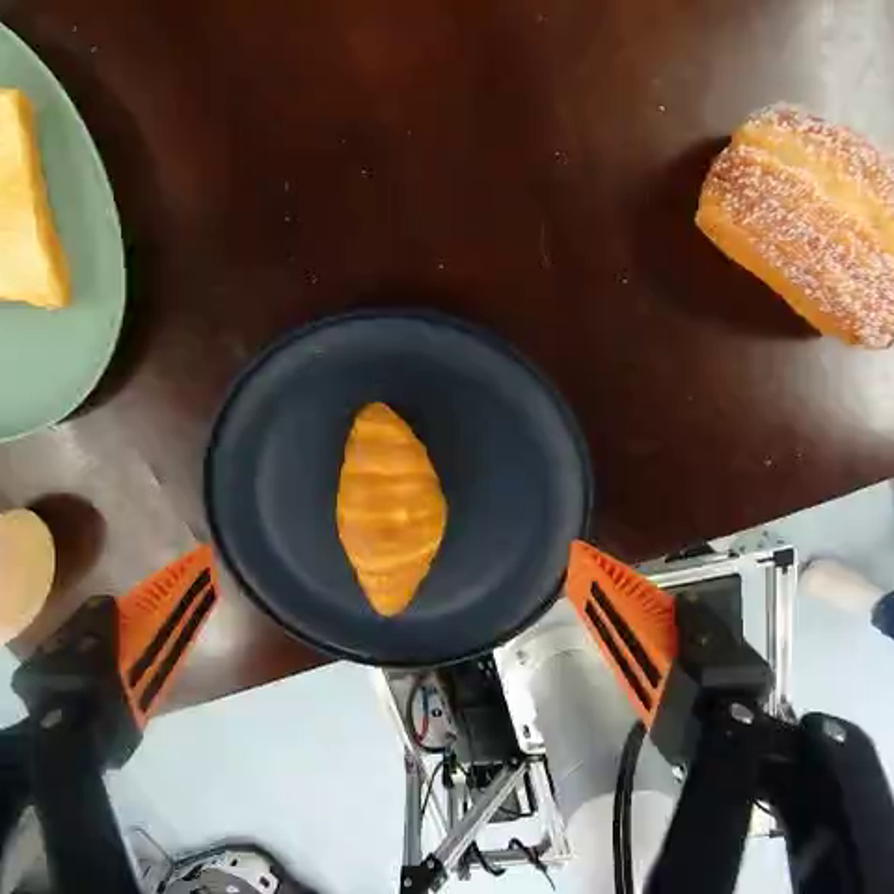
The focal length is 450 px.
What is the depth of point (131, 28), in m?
0.234
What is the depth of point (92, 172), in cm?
24.9
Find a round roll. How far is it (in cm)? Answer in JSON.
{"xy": [807, 205], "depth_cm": 18.6}
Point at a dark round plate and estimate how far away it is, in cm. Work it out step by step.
Pixel: (500, 436)
Opposite edges: (205, 489), (589, 489)
Apparent span = 589 - 205 = 384 px
Physical span: about 25.2 cm
Depth = focal length * physical span / apparent span = 450 * 25.2 / 384 = 29.5 cm
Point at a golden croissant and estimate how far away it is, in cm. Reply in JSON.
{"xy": [393, 511], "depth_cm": 24.9}
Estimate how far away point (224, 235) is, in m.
0.267
